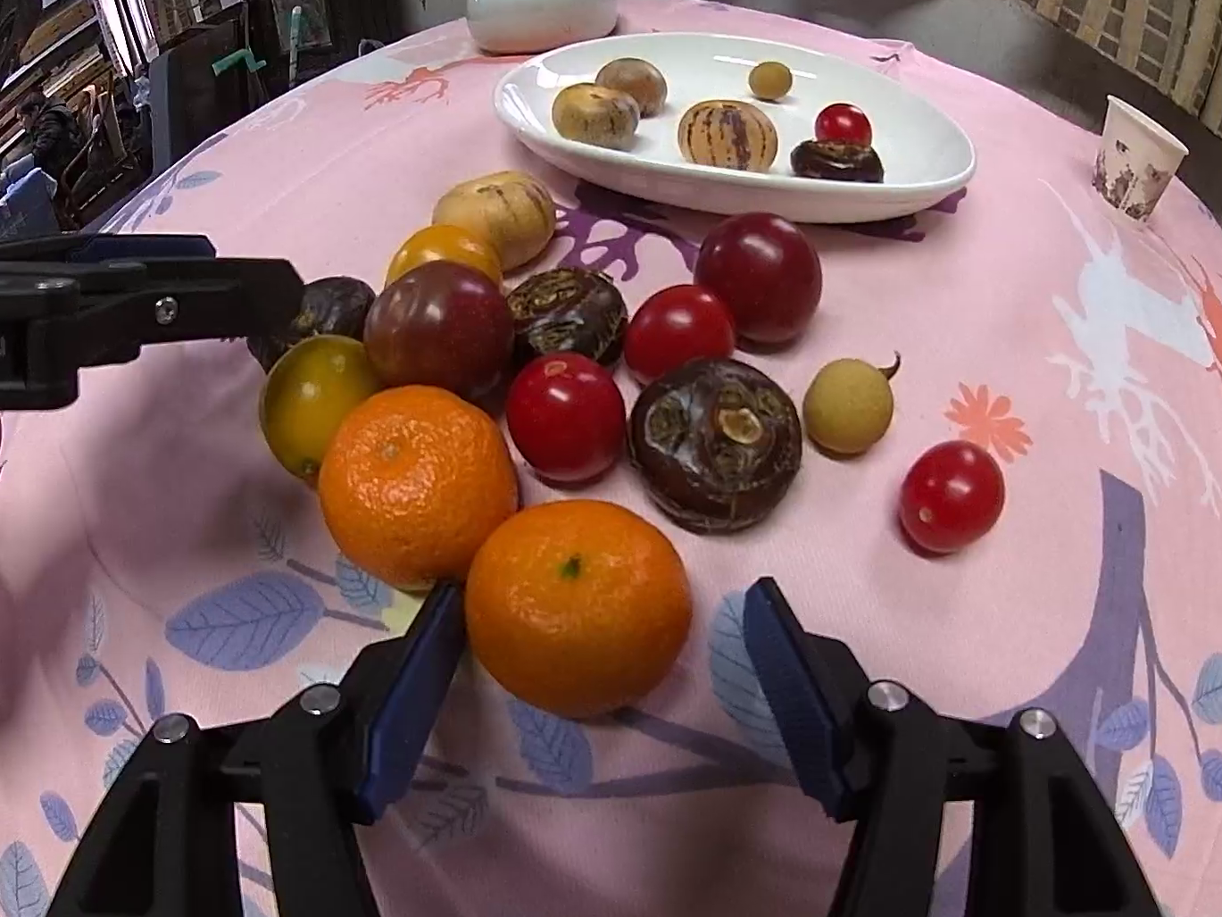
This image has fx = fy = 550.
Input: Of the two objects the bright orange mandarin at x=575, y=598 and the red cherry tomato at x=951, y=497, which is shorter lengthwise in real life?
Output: red cherry tomato
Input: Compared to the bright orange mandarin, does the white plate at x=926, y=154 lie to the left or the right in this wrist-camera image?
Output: right
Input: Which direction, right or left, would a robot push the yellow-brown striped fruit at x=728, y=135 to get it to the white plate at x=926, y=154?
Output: right
